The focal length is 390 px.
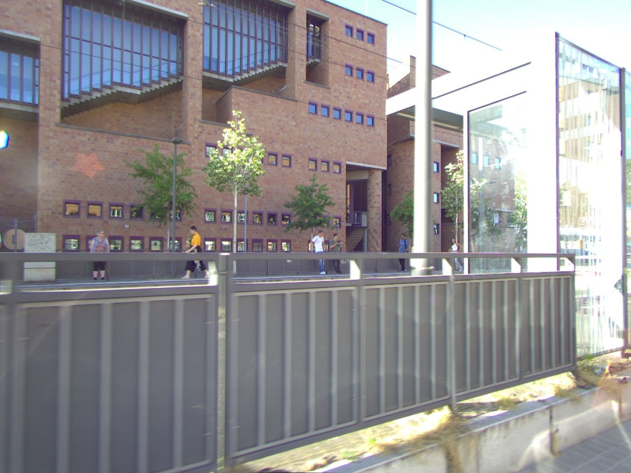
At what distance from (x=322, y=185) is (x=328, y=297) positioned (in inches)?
695

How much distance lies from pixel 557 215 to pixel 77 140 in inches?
1010

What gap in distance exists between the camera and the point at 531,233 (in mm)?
3348

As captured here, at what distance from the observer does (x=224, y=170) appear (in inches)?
519

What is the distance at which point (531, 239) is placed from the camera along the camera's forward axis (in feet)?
11.0

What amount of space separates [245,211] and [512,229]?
40.2 meters

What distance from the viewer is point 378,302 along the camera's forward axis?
9054mm

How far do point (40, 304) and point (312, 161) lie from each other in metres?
27.8

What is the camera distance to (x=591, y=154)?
380 centimetres

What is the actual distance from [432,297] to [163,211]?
18.6 metres

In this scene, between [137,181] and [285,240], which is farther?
[285,240]

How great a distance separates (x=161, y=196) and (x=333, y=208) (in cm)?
1499

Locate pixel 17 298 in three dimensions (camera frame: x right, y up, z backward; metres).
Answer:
(-6.93, -1.38, -8.65)

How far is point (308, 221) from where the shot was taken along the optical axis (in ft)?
91.5

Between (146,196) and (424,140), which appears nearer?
(424,140)

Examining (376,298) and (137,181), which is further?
(137,181)

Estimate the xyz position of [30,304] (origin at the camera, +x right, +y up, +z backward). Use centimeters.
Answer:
(-604, -138, -789)

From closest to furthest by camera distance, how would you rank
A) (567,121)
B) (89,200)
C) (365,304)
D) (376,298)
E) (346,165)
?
(567,121) → (365,304) → (376,298) → (89,200) → (346,165)

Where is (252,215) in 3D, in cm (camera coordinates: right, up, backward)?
(-533, 172, -3268)

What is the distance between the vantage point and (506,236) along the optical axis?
52659mm

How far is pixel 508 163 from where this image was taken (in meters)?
53.3

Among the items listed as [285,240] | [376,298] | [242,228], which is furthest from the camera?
[285,240]

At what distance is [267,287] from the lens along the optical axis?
11773 millimetres
